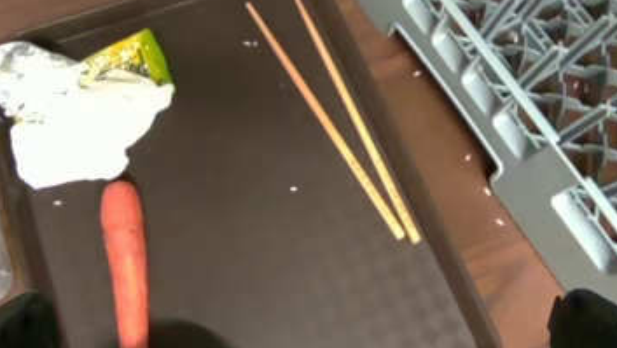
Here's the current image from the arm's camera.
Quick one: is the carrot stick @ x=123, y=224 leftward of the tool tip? yes
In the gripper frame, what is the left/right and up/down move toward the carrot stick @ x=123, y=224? 0.132 metres to the left / 0.173 metres down
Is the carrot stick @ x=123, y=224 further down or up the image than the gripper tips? up
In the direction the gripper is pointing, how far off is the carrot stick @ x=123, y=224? 0.260 metres
